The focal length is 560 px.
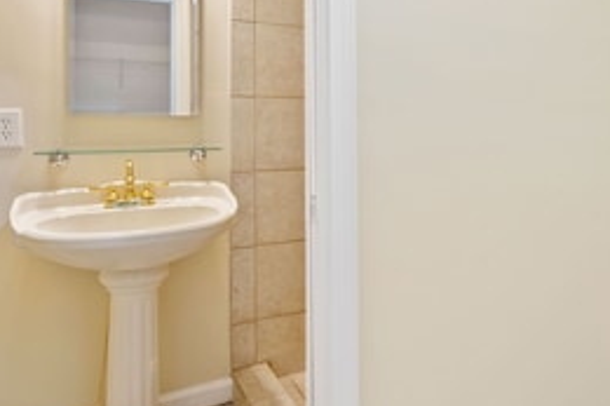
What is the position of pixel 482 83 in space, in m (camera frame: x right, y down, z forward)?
(0.46, -0.31, 1.36)

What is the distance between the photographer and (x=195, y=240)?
1985 millimetres

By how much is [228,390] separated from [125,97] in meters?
1.23

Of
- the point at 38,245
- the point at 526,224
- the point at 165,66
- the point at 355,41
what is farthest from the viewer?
the point at 165,66

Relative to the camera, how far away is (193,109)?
2.41 meters

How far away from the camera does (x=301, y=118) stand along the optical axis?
2.50m

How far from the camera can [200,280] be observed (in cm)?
251

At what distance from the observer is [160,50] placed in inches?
93.1

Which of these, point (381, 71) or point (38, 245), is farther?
point (38, 245)

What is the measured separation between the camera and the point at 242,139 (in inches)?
96.8

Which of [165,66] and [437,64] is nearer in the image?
[437,64]

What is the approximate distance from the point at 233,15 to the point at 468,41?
130 cm

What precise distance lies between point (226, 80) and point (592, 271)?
1.62 metres

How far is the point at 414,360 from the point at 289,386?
1.13m

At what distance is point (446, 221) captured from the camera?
4.57 feet

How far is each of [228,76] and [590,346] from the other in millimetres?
1710

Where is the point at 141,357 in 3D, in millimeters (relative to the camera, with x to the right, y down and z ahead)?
(-481, 481, 2189)

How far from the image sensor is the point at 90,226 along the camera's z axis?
219cm

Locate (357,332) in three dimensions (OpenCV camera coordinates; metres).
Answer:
(0.14, 0.28, 1.34)

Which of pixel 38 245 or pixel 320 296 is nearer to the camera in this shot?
pixel 320 296

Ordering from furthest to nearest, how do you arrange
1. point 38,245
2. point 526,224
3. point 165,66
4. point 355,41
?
point 165,66 > point 38,245 > point 526,224 > point 355,41

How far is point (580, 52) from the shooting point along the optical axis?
4.77 ft

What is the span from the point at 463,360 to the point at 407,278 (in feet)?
0.94
